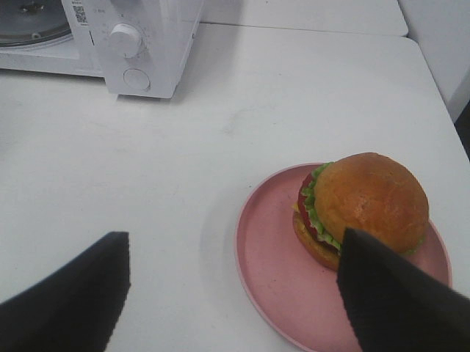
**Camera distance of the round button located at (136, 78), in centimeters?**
Roughly 50 cm.

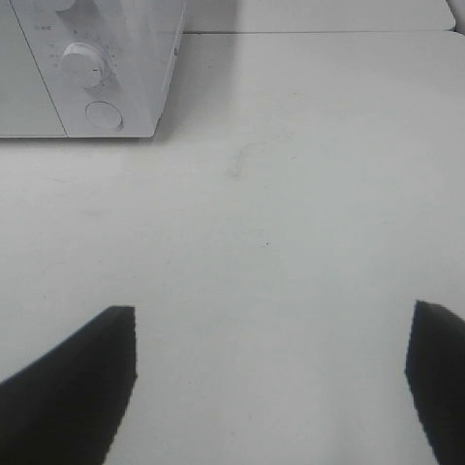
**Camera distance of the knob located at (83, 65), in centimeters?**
Roughly 43 cm.

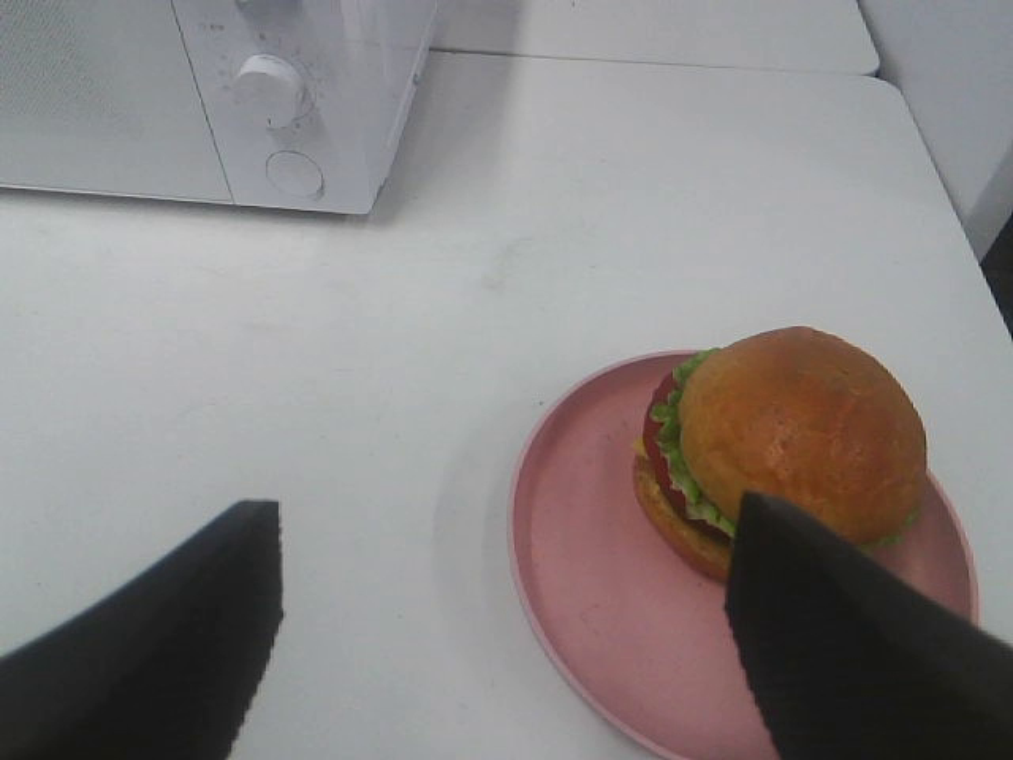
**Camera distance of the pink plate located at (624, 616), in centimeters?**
Roughly 36 cm.

